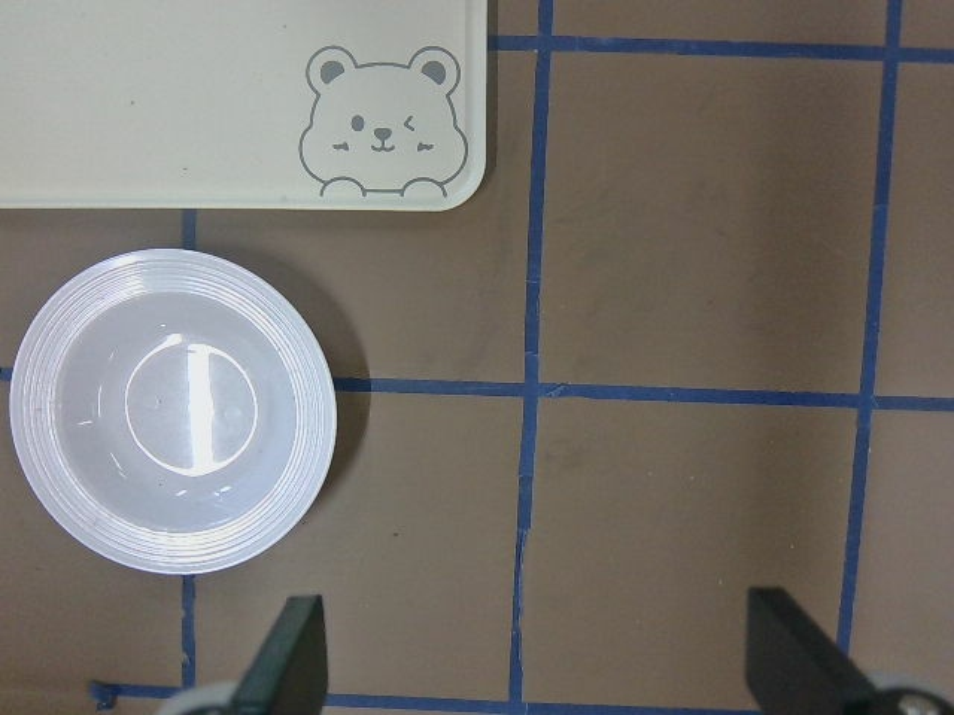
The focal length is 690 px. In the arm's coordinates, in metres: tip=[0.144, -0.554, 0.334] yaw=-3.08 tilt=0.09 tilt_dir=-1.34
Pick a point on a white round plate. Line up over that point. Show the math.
White round plate: at (173, 391)
Going straight down, the gripper lands at: (506, 426)
Offset right in the image ≈ -0.236 m
Offset up in the image ≈ 0.032 m
Image right, in the arm's axes = (cos(yaw), sin(yaw)) = (cos(-3.08), sin(-3.08)) = (-0.998, -0.062)
Image up, in the arm's axes = (-sin(yaw), cos(yaw)) = (0.062, -0.998)
Move = offset right * image right + offset up * image up = -0.236 * (-0.998, -0.062) + 0.032 * (0.062, -0.998) = (0.238, -0.017) m
Goal = tip + move = (0.144, -0.554) + (0.238, -0.017) = (0.382, -0.571) m
Distance to move = sqrt(0.238^2 + (-0.017)^2) = 0.239 m
Lined up before the move (within 0.02 m)? 0.239 >= 0.02, so no
